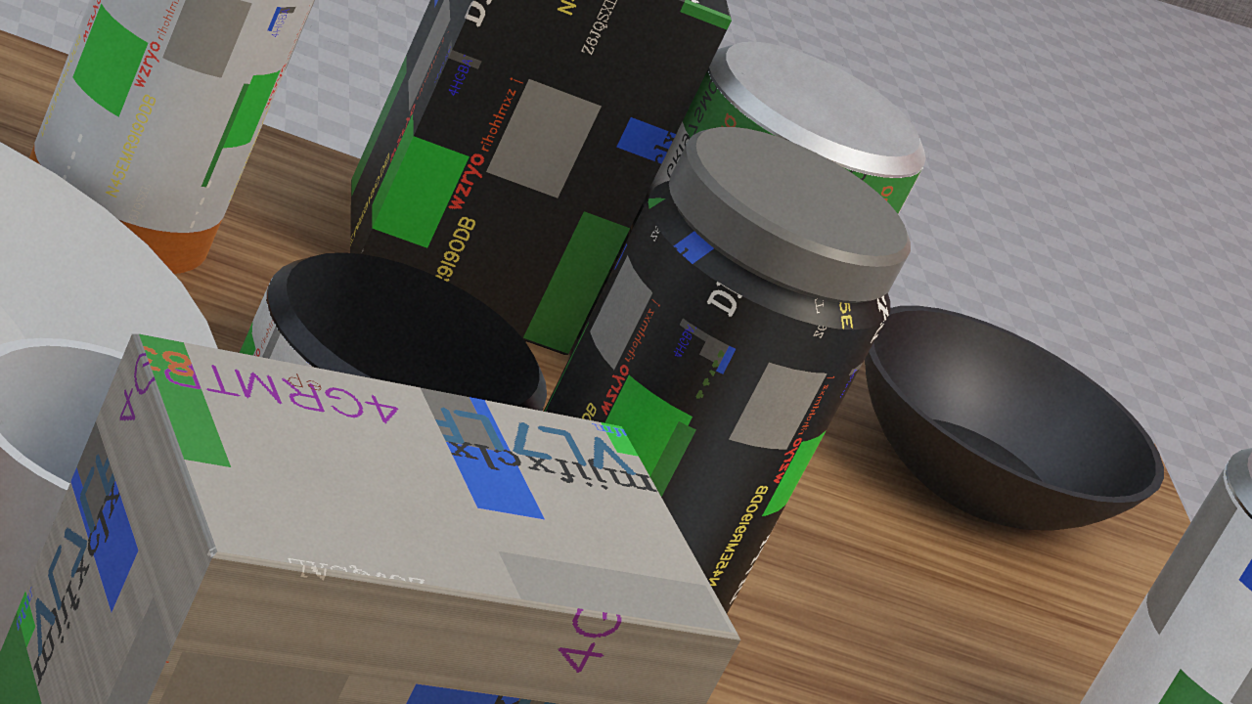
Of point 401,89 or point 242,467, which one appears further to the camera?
point 401,89

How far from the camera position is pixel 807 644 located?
0.877 m

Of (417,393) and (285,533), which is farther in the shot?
(417,393)

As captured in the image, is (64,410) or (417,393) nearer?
(417,393)

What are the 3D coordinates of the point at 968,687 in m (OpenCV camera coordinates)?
(0.101, 0.099, 0.896)

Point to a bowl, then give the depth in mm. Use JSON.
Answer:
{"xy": [1005, 423], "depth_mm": 1047}

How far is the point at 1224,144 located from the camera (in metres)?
3.657

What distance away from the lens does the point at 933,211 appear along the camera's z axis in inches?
120.00

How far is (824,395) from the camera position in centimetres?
80.8

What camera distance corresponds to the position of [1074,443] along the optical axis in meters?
1.041

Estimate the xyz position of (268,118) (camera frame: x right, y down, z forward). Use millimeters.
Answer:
(-301, -196, 2567)

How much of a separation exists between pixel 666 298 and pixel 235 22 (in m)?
0.158

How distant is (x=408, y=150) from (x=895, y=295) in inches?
75.44

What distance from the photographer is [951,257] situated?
2.962 m

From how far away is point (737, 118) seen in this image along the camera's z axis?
2.996 feet

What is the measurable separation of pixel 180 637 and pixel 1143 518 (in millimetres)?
620

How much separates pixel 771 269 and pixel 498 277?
0.612 feet

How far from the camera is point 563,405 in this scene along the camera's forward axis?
2.712 ft
